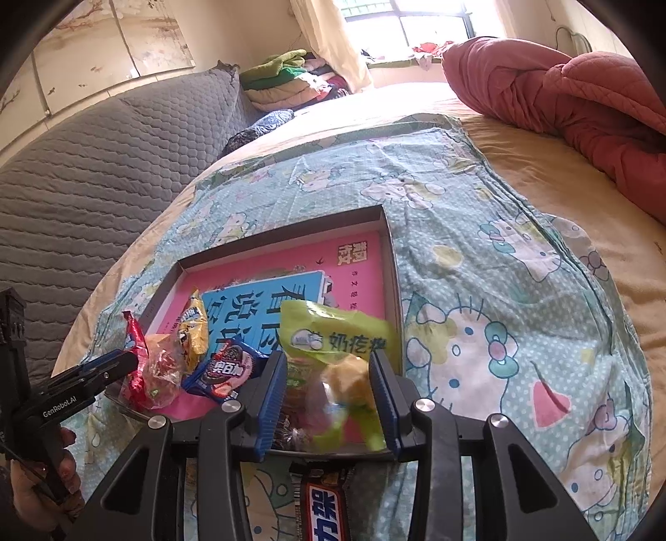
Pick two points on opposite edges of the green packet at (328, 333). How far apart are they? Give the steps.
True span: about 6.9 cm
Edges: (280, 325), (400, 346)
Span in pixels = sqrt((400 - 280)^2 + (346 - 325)^2) = 122 px
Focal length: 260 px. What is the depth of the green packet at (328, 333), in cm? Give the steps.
Depth = focal length * true span / span in pixels = 260 * 6.9 / 122 = 14.7 cm
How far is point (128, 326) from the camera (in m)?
0.210
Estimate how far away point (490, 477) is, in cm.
4.5
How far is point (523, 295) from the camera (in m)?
0.163
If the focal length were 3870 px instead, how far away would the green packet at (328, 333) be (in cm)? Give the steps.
Depth = focal length * true span / span in pixels = 3870 * 6.9 / 122 = 218.9 cm
